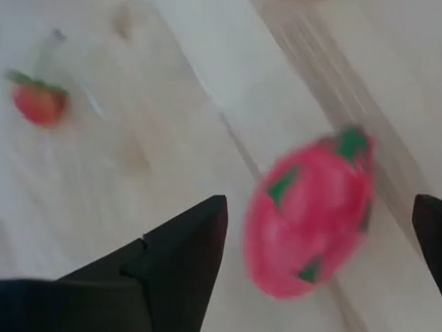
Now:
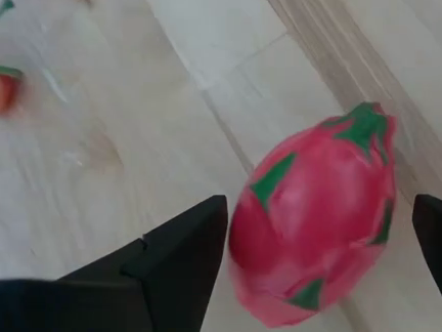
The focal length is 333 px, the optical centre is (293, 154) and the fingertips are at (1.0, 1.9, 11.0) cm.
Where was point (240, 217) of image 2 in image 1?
[256, 214]
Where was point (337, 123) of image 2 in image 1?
[330, 142]
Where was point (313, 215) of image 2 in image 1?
[313, 212]
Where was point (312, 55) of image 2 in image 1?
[309, 82]
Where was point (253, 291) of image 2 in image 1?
[265, 267]
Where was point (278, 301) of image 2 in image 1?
[284, 272]
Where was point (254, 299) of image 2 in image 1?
[265, 274]
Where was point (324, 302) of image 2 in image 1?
[321, 278]
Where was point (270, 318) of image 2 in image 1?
[278, 289]
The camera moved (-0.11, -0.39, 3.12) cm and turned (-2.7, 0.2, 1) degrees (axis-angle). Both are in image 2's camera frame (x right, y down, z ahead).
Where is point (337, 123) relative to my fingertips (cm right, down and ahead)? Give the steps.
In image 1: (330, 142)
Lens distortion: too large to triangulate
Depth ≈ 9.4 cm
Right of the camera = (x - centre x) · depth / focal length = (337 - 293) · 9.4 / 333 = 1.2 cm
Down from the camera = (y - centre y) · depth / focal length = (123 - 154) · 9.4 / 333 = -0.9 cm
From the fingertips = (right, down, depth) - fingertips = (1.2, -0.9, 9.4) - (1.0, 1.9, 11.0) = (0.2, -2.8, -1.6) cm
Between the fingers? no
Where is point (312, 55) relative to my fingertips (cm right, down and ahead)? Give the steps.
In image 1: (309, 82)
Lens distortion: small
Corrected for the turn = (309, 82) rotated by (2.7, -0.2, -1) degrees = (307, 65)
Disparity in y = 65 - 55 = 10 px
Pixels from centre = 65 - 154 = -89 px
Depth = (focal length · move down - pixels from centre · move ahead) / disparity = (333 · (-0.39) - (-89) · 3.12) / 10 = (-129.87 - (-277.68)) / 10 = 147.81 / 10 = 14.8 cm
Right of the camera = (x - centre x) · depth / focal length = (312 - 293) · 14.8 / 333 = 0.8 cm
Down from the camera = (y - centre y) · depth / focal length = (55 - 154) · 14.8 / 333 = -4.4 cm
From the fingertips = (right, down, depth) - fingertips = (0.8, -4.4, 14.8) - (1.0, 1.9, 11.0) = (-0.2, -6.3, 3.8) cm
Between the fingers? no
